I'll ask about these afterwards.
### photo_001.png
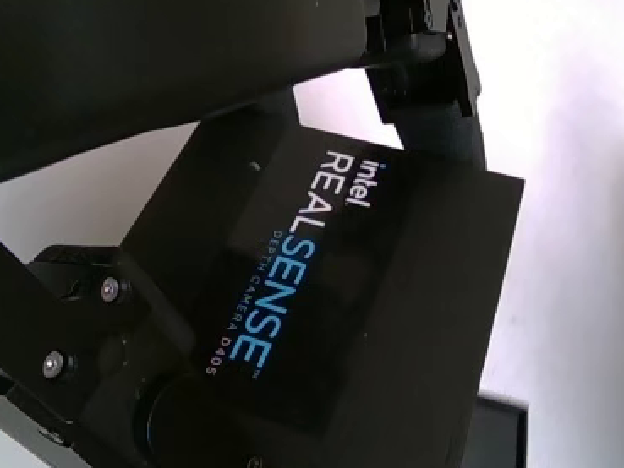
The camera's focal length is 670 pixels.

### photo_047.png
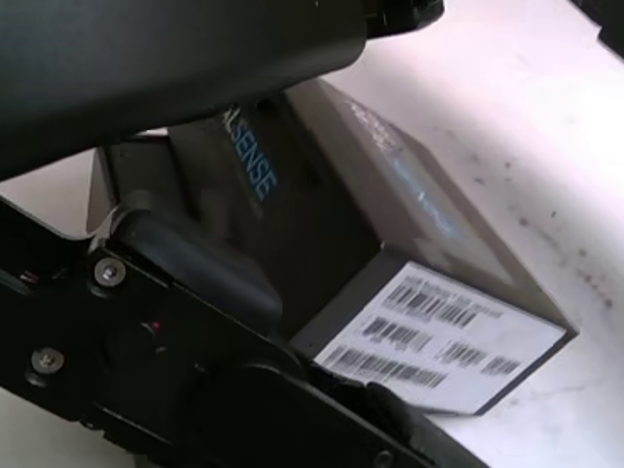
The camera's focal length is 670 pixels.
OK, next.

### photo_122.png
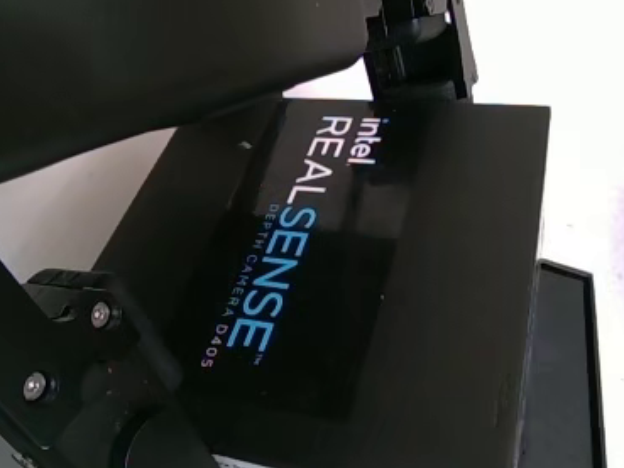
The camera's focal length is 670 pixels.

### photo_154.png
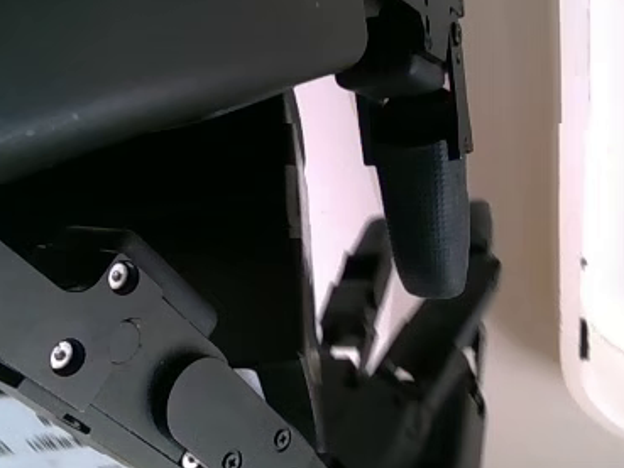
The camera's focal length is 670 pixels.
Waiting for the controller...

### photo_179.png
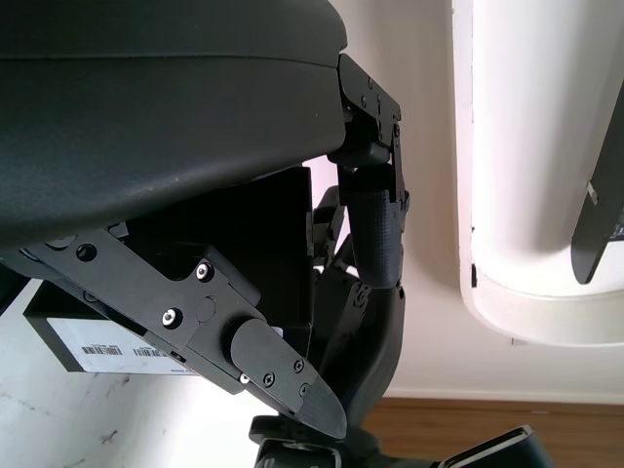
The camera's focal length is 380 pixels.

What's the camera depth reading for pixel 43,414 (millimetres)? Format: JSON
{"value_mm": 175}
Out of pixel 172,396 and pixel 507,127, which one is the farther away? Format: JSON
{"value": "pixel 507,127"}
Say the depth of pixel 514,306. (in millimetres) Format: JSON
{"value_mm": 1411}
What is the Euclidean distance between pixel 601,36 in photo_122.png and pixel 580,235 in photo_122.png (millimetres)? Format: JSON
{"value_mm": 127}
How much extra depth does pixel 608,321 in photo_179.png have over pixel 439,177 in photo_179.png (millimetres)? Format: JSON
{"value_mm": 586}
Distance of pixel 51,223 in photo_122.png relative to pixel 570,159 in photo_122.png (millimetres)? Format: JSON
{"value_mm": 207}
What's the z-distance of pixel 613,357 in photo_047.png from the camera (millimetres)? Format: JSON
{"value_mm": 248}
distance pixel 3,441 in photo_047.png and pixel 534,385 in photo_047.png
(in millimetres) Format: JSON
{"value_mm": 163}
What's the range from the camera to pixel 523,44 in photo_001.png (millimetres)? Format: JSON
{"value_mm": 369}
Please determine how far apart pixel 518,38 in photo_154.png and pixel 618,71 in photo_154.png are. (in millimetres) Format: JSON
{"value_mm": 166}
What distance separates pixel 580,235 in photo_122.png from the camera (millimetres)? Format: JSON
{"value_mm": 261}
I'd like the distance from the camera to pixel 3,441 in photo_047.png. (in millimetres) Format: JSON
{"value_mm": 161}
